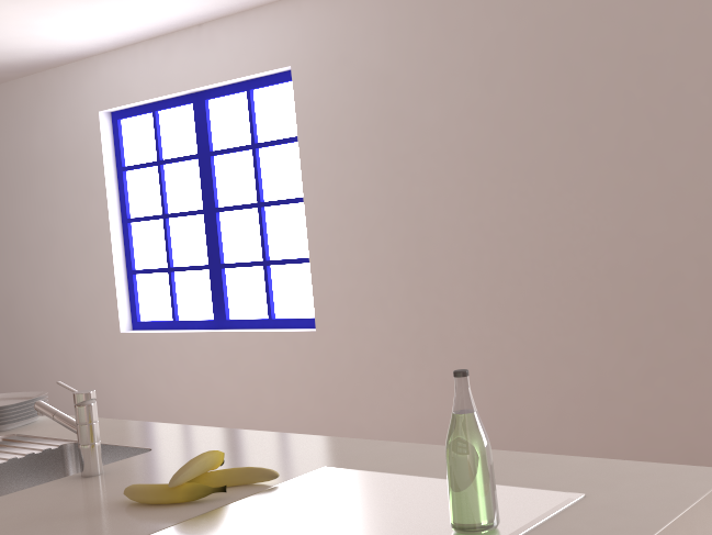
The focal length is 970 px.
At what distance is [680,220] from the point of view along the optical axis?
3.92m

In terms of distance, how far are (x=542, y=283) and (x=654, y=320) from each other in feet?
1.78

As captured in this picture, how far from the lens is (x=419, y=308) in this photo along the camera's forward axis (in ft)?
15.8

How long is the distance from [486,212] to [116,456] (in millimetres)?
2584

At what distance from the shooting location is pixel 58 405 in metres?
6.91

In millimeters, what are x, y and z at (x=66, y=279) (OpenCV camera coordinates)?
(-1967, 80, 6717)

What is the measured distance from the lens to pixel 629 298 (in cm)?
410

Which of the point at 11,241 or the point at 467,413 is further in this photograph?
the point at 11,241

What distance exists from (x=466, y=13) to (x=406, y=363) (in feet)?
5.68

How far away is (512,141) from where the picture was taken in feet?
14.4

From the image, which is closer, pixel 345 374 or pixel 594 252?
pixel 594 252

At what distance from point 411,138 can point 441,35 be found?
20.3 inches

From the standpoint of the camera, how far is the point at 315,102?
202 inches

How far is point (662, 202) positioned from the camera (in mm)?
3963

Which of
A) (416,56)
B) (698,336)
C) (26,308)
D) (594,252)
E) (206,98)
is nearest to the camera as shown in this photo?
(698,336)

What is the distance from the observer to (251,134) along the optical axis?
18.3 ft

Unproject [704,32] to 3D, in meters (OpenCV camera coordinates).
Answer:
(1.38, -0.93, 3.78)

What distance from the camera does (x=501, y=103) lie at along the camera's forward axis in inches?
173

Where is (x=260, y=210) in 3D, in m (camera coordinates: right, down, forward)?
(-0.55, -0.33, 5.60)

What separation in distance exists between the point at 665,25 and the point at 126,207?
3.77 metres

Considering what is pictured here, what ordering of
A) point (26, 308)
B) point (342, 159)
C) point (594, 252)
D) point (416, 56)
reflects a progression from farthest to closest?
point (26, 308) → point (342, 159) → point (416, 56) → point (594, 252)

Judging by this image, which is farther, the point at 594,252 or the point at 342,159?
the point at 342,159

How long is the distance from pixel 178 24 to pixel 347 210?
5.13 feet
